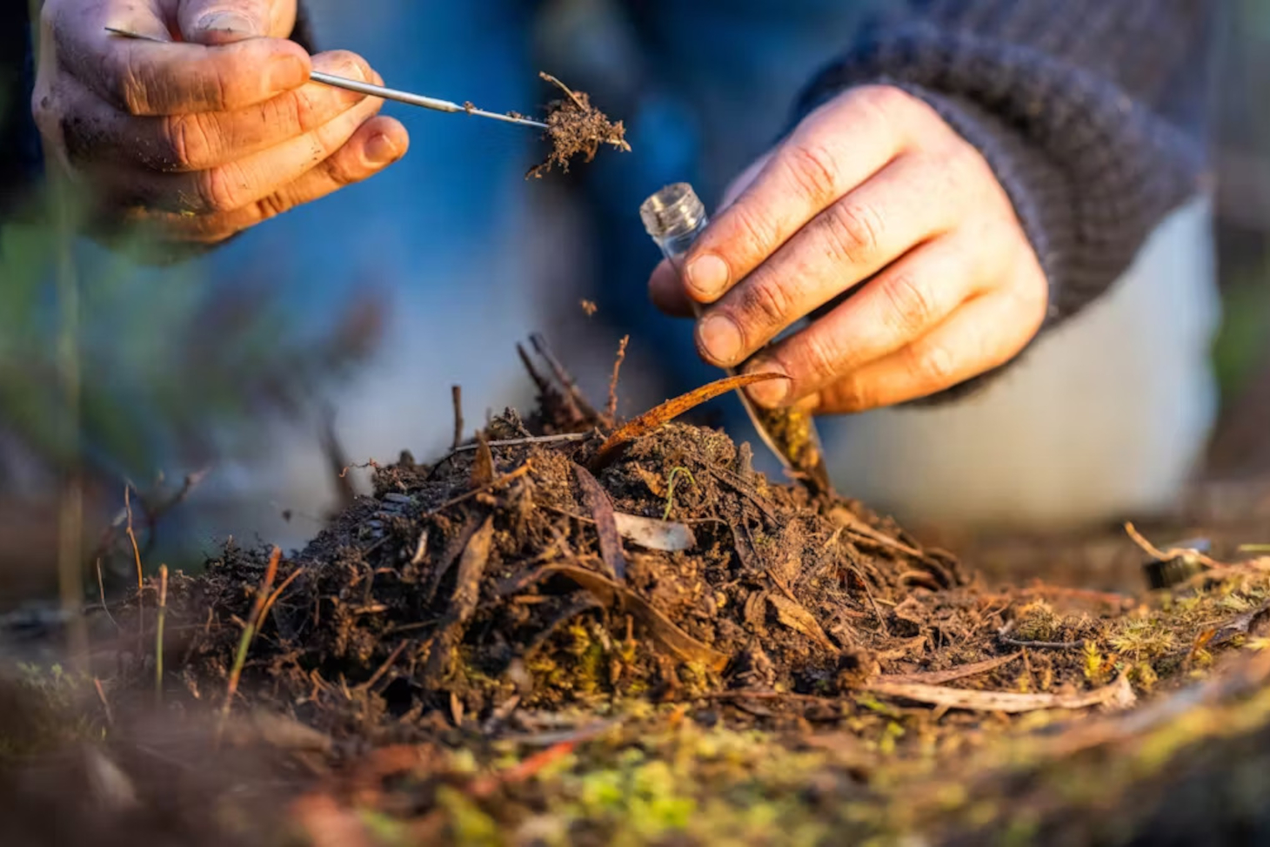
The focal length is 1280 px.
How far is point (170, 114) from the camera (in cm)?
38.4
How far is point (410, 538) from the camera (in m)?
0.323
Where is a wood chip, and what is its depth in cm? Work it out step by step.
Pixel: (1005, 698)
Edges: (867, 689), (1134, 701)
Size in pixels = sqrt((1134 - 867)**2 + (701 - 689)**2) = 267 px
Physical size ~ 6.5 cm
Depth = focal length * physical size / size in pixels = 1280 * 6.5 / 267 = 31.2 cm
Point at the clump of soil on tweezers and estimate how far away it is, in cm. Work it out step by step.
Pixel: (576, 130)
Edges: (526, 174), (598, 110)
Size in pixels = sqrt((598 - 526)**2 + (174 - 110)**2) = 96 px
Physical size ~ 2.9 cm
Depth = focal length * physical size / size in pixels = 1280 * 2.9 / 96 = 38.7 cm
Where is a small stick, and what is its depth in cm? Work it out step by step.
Pixel: (249, 634)
Edges: (216, 733), (277, 547)
Size in pixels = sqrt((277 - 216)**2 + (733 - 547)**2) = 196 px
Physical size ~ 4.8 cm
Depth = focal length * physical size / size in pixels = 1280 * 4.8 / 196 = 31.3 cm
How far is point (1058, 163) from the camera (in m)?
0.577
